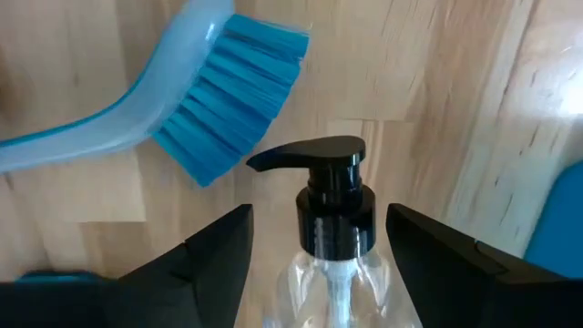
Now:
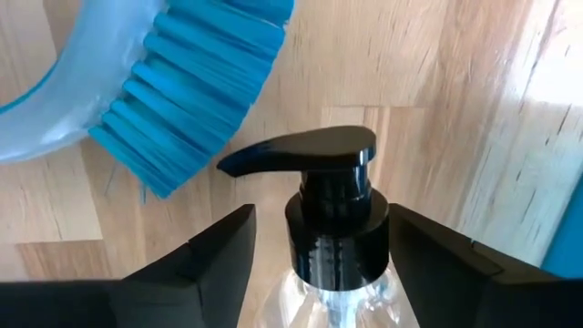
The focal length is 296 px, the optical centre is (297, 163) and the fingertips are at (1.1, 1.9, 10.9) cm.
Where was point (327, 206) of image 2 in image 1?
[328, 195]
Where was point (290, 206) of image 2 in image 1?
[299, 197]
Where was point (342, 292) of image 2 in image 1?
[339, 263]
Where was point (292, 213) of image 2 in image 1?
[302, 202]
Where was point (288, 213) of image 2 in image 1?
[298, 202]
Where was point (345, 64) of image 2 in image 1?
[347, 86]
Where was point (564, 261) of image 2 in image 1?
[543, 253]
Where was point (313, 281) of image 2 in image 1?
[317, 253]
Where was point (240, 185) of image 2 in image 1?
[258, 182]
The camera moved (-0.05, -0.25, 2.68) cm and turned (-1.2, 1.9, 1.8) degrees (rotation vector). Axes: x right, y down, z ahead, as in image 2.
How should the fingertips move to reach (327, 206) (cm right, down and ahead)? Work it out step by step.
In image 1: (328, 195)
Lens distortion: small
Corrected for the turn = (328, 195) rotated by (1.2, -1.9, -1.8) degrees = (319, 188)
Shift in y = 188 − 206 = -18 px
Pixels from centre = 188 − 163 = 25 px
Depth = (focal length × move down − pixels from centre × move ahead) / shift = (296 × (-0.25) − 25 × 2.68) / (-18) = (-74 − 67) / (-18) = -141 / (-18) = 7.8 cm
Right of the camera = (x − centre x) × depth / focal length = (327 − 297) × 7.8 / 296 = 0.8 cm
Down from the camera = (y − centre y) × depth / focal length = (206 − 163) × 7.8 / 296 = 1.1 cm
Offset = (right, down, depth) − fingertips = (0.8, 1.1, 7.8) − (1.1, 1.9, 10.9) = (-0.3, -0.8, -3.1) cm
Between the fingers? maybe
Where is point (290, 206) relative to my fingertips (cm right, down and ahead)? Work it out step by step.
In image 1: (299, 197)
Lens distortion: small
Corrected for the turn = (299, 197) rotated by (1.2, -1.9, -1.8) degrees = (290, 191)
Shift in y = 191 − 206 = -15 px
Pixels from centre = 191 − 163 = 28 px
Depth = (focal length × move down − pixels from centre × move ahead) / shift = (296 × (-0.25) − 28 × 2.68) / (-15) = (-74 − 75.04) / (-15) = -149.04 / (-15) = 9.9 cm
Right of the camera = (x − centre x) × depth / focal length = (290 − 297) × 9.9 / 296 = -0.2 cm
Down from the camera = (y − centre y) × depth / focal length = (206 − 163) × 9.9 / 296 = 1.4 cm
Offset = (right, down, depth) − fingertips = (-0.2, 1.4, 9.9) − (1.1, 1.9, 10.9) = (-1.3, -0.5, -1.0) cm
Between the fingers? yes
